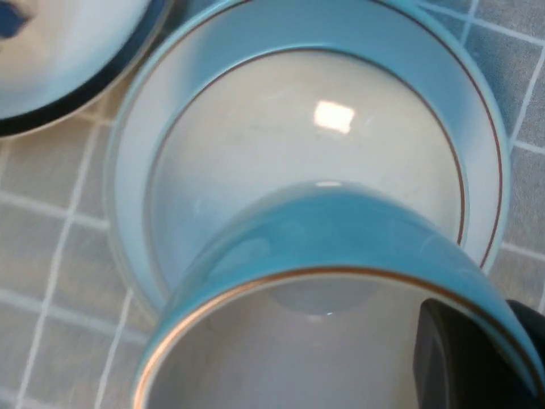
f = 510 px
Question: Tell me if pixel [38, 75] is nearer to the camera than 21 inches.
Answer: yes

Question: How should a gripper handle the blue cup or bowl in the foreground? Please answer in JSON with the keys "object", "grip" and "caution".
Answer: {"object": "blue cup or bowl in the foreground", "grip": "hold the wall near the rim, with one finger inside and one outside", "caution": "squeeze gently and avoid knocking it against the piece beneath, since the glossy surface may be slippery and breakable"}

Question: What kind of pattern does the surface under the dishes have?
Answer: It has a grid of pale lines on a grey background.

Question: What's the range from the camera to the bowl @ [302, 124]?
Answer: The bowl @ [302, 124] is at a depth of 9.5 inches.

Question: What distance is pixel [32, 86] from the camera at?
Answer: The z-distance from the camera to pixel [32, 86] is 9.3 inches.

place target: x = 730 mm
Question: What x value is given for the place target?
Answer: 730 mm

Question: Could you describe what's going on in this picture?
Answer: A blue cup or bowl with a pale inside is in the foreground, above a matching blue and white saucer or plate. Part of another round, pale piece with a dark rim shows in the upper left corner. They're over a grey surface marked with a grid of pale lines, and a dark gripper part is visible at the lower right.

